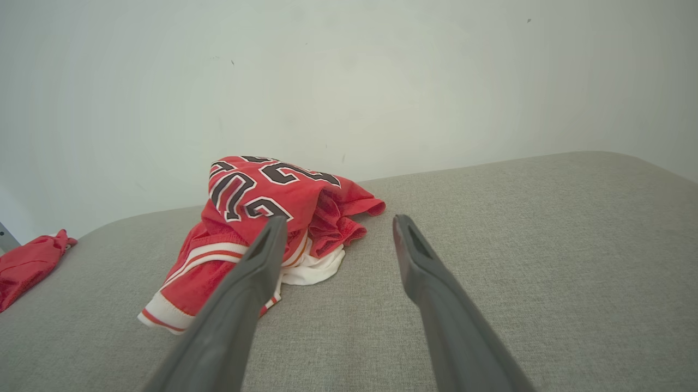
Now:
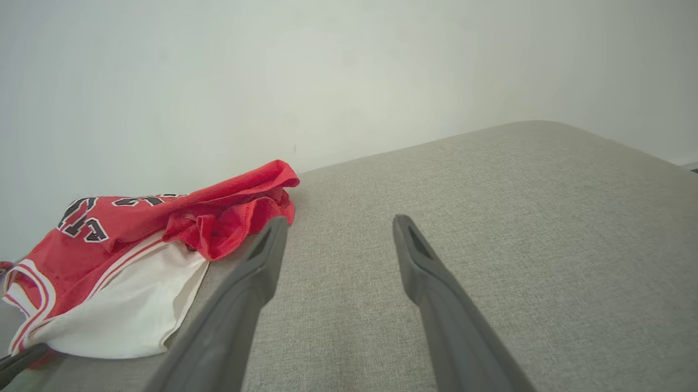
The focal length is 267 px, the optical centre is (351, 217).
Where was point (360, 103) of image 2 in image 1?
[415, 120]
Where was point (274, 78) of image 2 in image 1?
[334, 90]
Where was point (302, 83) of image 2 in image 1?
[360, 96]
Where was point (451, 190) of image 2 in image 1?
[519, 219]
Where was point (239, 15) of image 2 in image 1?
[308, 29]
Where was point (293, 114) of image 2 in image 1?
[347, 125]
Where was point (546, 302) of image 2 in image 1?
[632, 352]
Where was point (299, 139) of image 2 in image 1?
[350, 150]
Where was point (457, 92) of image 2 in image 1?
[517, 115]
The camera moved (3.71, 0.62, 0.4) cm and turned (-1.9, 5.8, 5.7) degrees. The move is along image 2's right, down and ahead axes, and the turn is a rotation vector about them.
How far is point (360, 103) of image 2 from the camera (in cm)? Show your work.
Same point in image 1: (415, 120)
Lens distortion: small
With the camera's turn undone = (415, 120) rotated by (1.9, -5.8, -5.7) degrees = (377, 107)
Disparity in x = 377 - 360 = 17 px
Pixels from centre = 377 - 351 = 26 px
Depth = (focal length · move right - pixels from centre · move ahead) / disparity = (267 · 3.71 - 26 · 0.4) / 17 = (990.57 - 10.4) / 17 = 980.17 / 17 = 57.7 cm
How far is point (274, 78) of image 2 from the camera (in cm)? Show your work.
Same point in image 1: (334, 90)
Lens distortion: small
With the camera's turn undone = (334, 90) rotated by (1.9, -5.8, -5.7) degrees = (293, 81)
Disparity in x = 293 - 274 = 19 px
Pixels from centre = 293 - 351 = -58 px
Depth = (focal length · move right - pixels from centre · move ahead) / disparity = (267 · 3.71 - (-58) · 0.4) / 19 = (990.57 - (-23.2)) / 19 = 1013.77 / 19 = 53.4 cm
